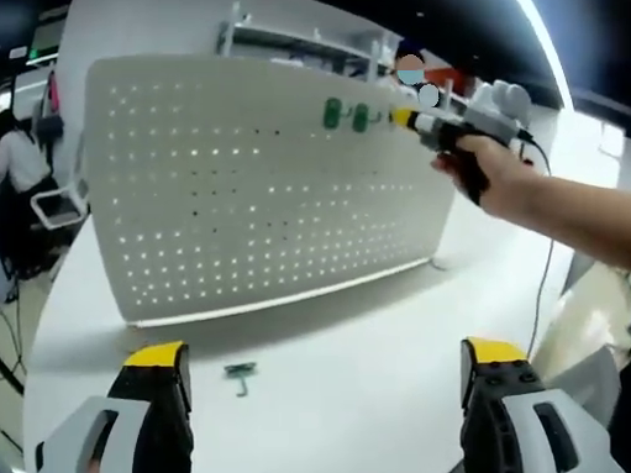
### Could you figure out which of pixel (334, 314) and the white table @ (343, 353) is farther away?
Pixel (334, 314).

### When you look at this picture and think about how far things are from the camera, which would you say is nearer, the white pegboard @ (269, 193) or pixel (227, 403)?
Pixel (227, 403) is closer to the camera.

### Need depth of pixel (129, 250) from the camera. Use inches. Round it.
Somewhere near 11 in.

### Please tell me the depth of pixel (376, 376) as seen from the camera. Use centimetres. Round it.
It's roughly 33 cm from the lens.

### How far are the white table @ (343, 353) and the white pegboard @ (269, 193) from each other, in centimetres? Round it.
Around 25 cm, point to point.

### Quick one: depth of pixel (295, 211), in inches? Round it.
Maybe 15 in.

